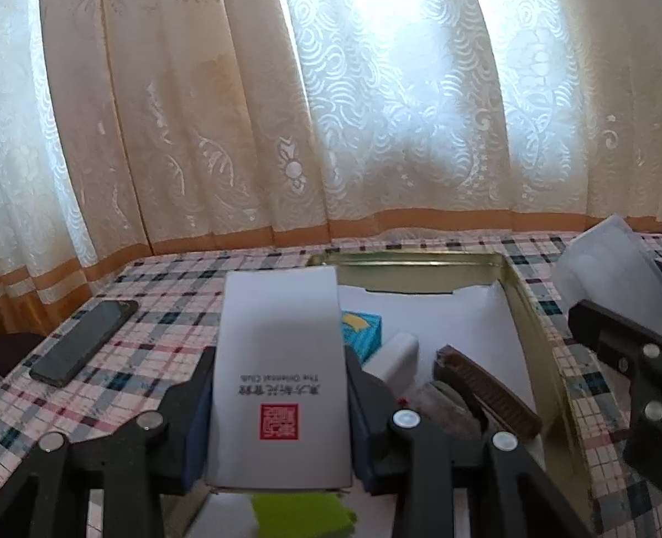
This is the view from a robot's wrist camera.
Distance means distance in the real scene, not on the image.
### Distance between the point at (165, 407) and the point at (422, 65) please
~46.0 cm

### Next, the distance between the point at (57, 476) and the point at (339, 3).
~49.4 cm

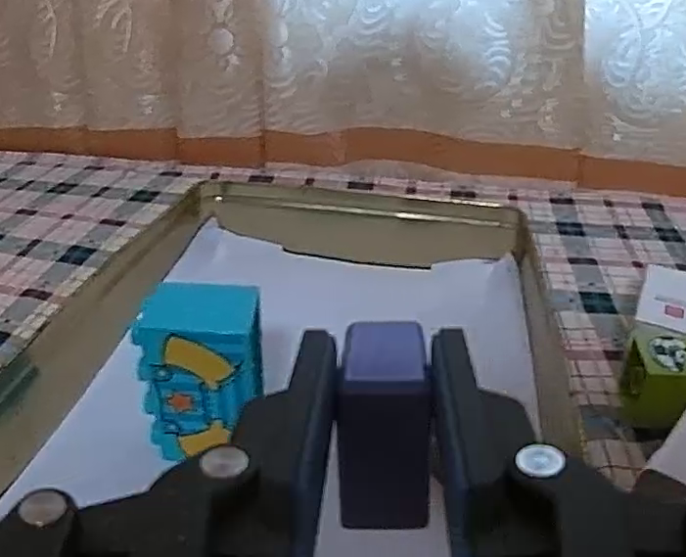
### Distance between the point at (169, 482) and the point at (413, 400) please
~4.7 cm

### Next, the distance between the point at (107, 234) and the point at (206, 286).
~22.7 cm

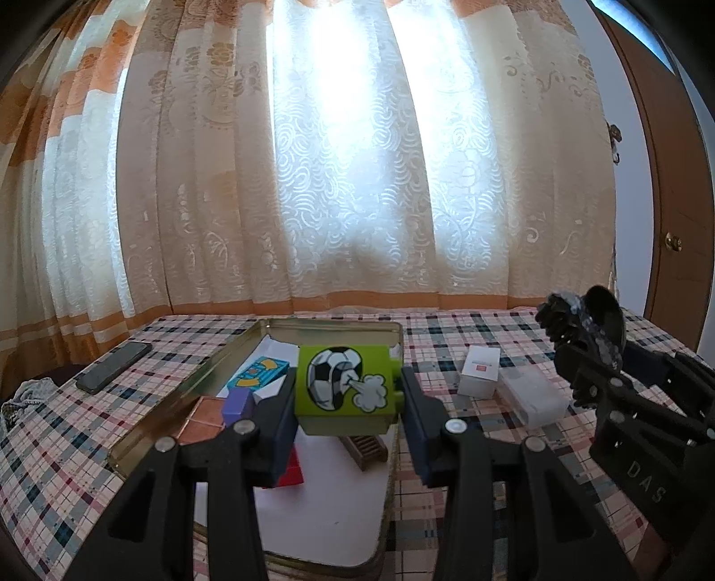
### Distance between the point at (335, 164) and the point at (181, 403) please
~45.0 cm

### Next, the distance between the point at (367, 498) and the point at (423, 279).
~39.8 cm

